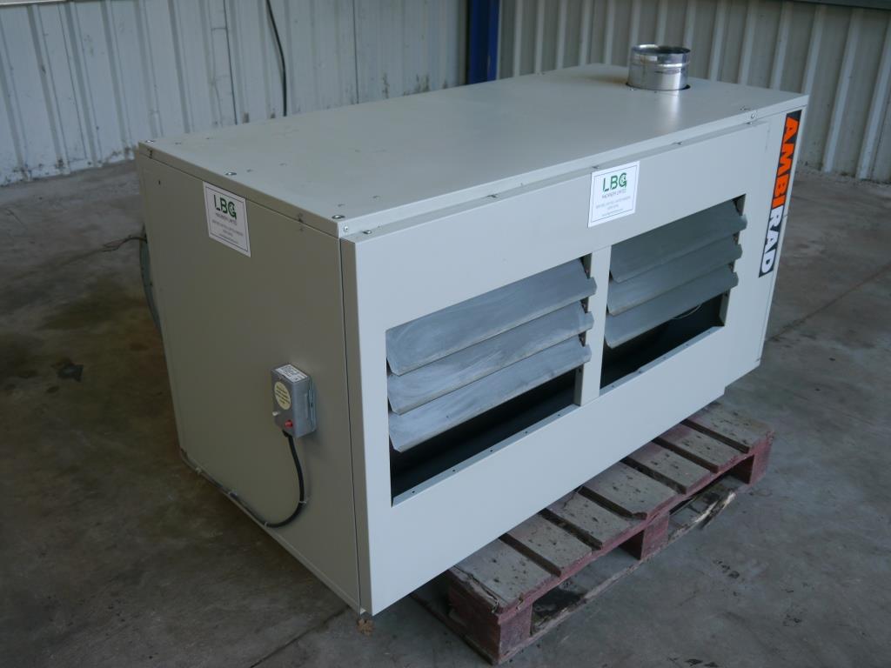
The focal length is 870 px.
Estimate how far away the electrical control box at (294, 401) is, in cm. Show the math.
Edges: (291, 364), (294, 438)
Physical size ≈ 13.2 cm
Size in pixels = √((294 − 291)² + (438 − 364)²) = 74 px
Depth = focal length × physical size / size in pixels = 870 × 13.2 / 74 = 155.2 cm
